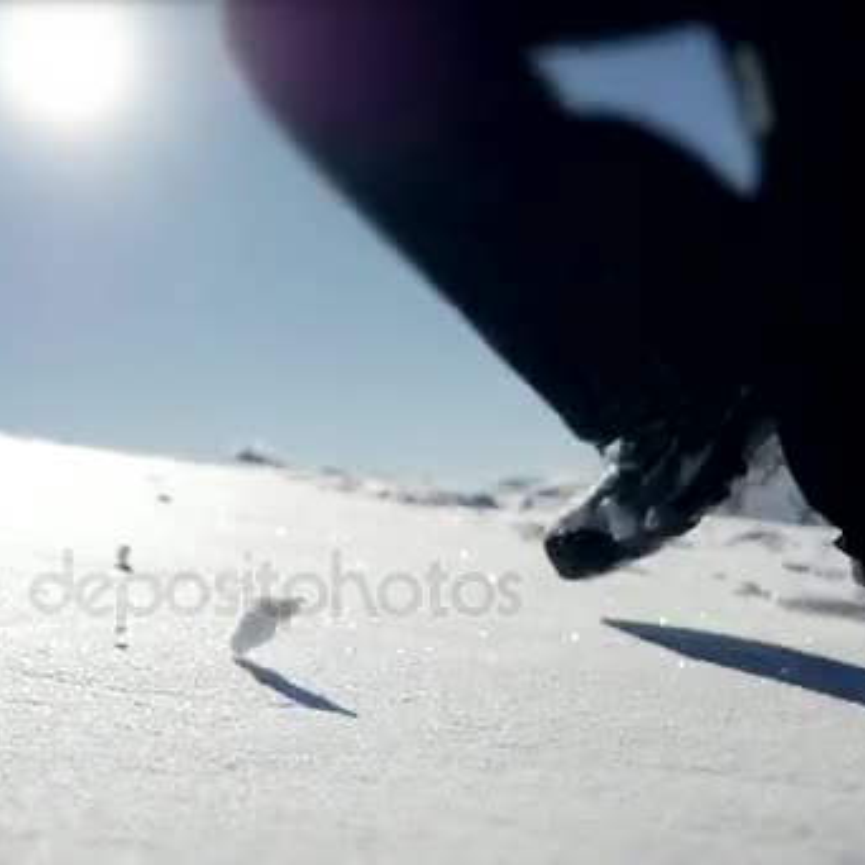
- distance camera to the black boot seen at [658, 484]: 171 centimetres
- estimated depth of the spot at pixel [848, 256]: 141 centimetres
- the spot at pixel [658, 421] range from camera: 159 centimetres
